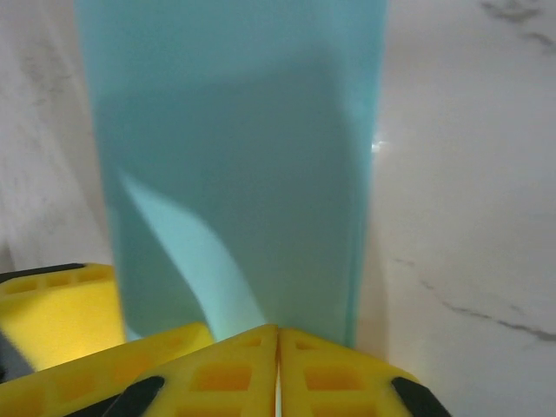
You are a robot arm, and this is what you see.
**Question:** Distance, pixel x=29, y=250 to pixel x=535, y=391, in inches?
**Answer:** around 17.0 inches

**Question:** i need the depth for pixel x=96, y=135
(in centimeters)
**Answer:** around 15.6 centimeters

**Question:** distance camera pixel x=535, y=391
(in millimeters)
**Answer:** around 54 millimeters

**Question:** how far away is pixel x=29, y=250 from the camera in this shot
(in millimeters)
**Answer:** around 359 millimeters

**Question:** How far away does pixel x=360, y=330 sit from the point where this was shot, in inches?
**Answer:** around 3.0 inches

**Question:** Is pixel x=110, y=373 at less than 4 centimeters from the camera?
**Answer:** no

